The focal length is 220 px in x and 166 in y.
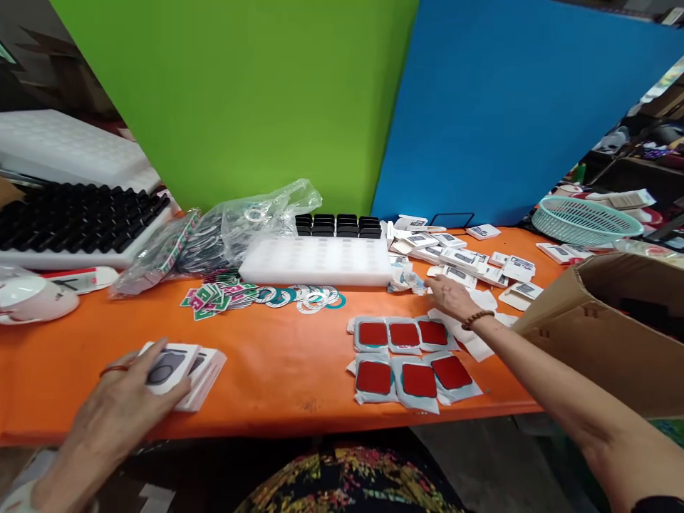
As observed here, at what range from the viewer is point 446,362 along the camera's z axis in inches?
15.53

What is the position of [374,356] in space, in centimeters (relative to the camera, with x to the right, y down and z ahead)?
(5.9, 23.6, 40.4)

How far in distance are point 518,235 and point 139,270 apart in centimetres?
113.4

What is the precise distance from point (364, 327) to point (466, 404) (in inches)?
8.60

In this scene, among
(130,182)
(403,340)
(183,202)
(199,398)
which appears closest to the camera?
(199,398)

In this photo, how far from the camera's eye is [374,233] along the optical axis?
0.617 m

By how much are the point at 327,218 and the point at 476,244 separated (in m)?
0.519

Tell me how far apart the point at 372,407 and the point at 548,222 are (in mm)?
1000

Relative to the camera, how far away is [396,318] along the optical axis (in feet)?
1.536

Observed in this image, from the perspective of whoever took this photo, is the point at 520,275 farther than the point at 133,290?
Yes

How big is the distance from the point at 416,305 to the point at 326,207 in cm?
43.3

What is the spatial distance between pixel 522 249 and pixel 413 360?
64.5 cm

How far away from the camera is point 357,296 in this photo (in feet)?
1.726

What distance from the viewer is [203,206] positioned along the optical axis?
67.6 centimetres

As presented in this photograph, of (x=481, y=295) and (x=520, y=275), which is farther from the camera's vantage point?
(x=520, y=275)

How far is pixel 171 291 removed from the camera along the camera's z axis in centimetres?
52.9

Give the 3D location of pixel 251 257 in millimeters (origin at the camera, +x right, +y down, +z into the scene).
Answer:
(-211, 3, 533)

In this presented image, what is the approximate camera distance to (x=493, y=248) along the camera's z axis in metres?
0.731

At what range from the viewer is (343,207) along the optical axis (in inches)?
26.12

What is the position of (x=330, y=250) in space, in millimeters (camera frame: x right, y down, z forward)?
(-29, -22, 578)

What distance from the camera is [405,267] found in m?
0.559

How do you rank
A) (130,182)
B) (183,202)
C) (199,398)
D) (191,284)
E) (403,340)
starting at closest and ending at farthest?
(199,398) < (403,340) < (191,284) < (183,202) < (130,182)
